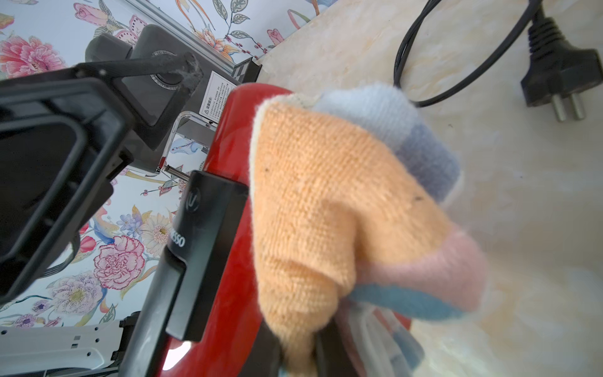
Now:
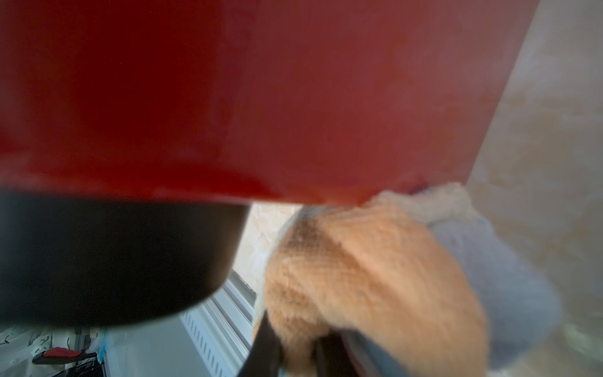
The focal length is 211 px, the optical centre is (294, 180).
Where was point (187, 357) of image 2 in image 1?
out of view
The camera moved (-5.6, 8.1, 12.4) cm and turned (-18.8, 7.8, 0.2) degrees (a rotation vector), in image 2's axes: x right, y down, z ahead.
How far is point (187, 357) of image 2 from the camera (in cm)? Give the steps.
Match in image 1: out of view, so can't triangulate
Depth by eye ≈ 33.2 cm
